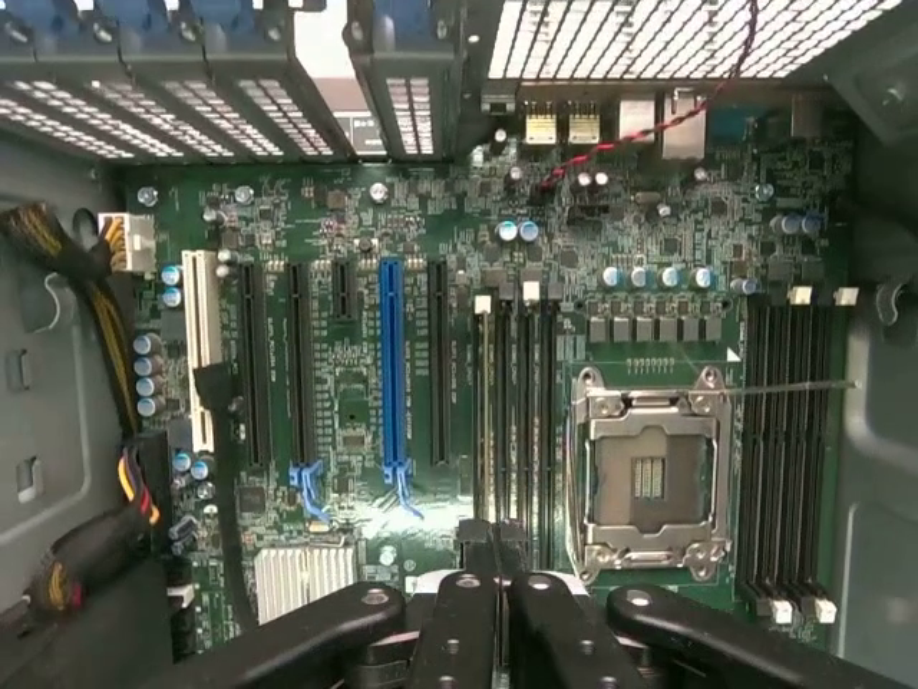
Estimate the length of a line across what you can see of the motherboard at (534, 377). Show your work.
Physical span ~ 31.7 cm
Edges: (137, 382), (840, 374)
Span in pixels = sqrt((840 - 137)**2 + (382 - 374)**2) = 703 px
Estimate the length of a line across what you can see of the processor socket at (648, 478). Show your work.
Physical span ~ 8.4 cm
Edges: (648, 567), (650, 389)
Span in pixels = sqrt((650 - 648)**2 + (567 - 389)**2) = 178 px
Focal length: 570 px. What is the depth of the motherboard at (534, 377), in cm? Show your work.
Distance from the camera = focal length * physical span / span in pixels = 570 * 31.7 / 703 = 25.7 cm
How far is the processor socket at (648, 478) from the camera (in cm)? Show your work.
Distance from the camera = focal length * physical span / span in pixels = 570 * 8.4 / 178 = 26.9 cm
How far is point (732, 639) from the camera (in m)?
0.087
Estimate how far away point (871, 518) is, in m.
0.247
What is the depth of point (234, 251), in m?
0.247
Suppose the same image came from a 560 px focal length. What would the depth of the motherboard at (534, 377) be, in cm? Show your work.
Distance from the camera = focal length * physical span / span in pixels = 560 * 31.7 / 703 = 25.3 cm
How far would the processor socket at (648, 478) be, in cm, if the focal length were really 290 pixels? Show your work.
Distance from the camera = focal length * physical span / span in pixels = 290 * 8.4 / 178 = 13.7 cm
